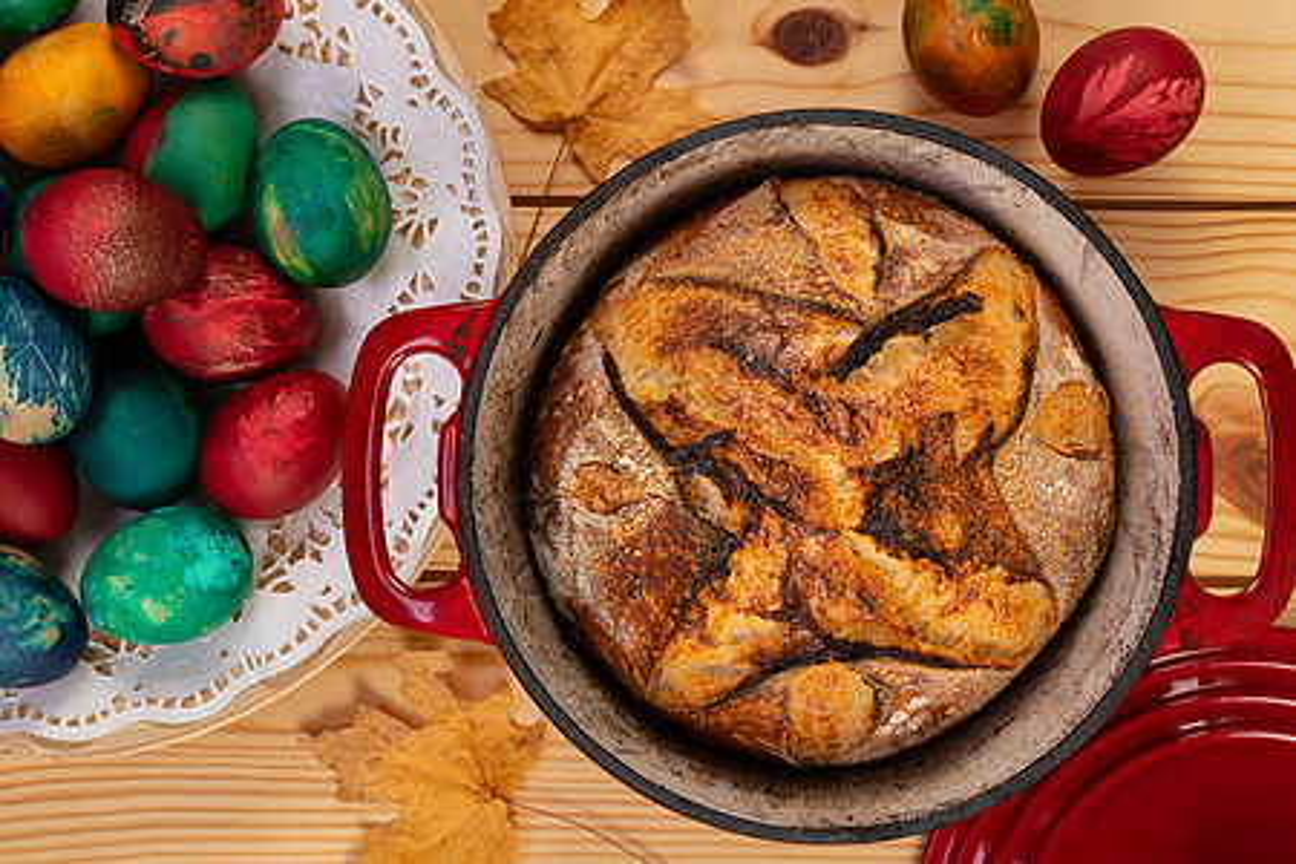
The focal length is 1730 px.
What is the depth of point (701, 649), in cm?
55.6
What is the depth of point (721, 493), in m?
0.550
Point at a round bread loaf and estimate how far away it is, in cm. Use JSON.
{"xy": [822, 470], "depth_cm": 54.6}
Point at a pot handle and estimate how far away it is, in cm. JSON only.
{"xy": [367, 468], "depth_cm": 56.5}
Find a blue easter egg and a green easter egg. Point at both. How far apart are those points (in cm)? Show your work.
Blue easter egg: pixel (139, 433), depth ≈ 60.7 cm
Green easter egg: pixel (168, 577), depth ≈ 60.1 cm
Gap in the image plane ≈ 5.1 cm
Depth gap = 60.7 - 60.1 = 0.6 cm
Total distance = sqrt(gap in the image plane^2 + depth gap^2) = sqrt(5.1^2 + 0.6^2) = 5.1 cm
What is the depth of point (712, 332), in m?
0.555
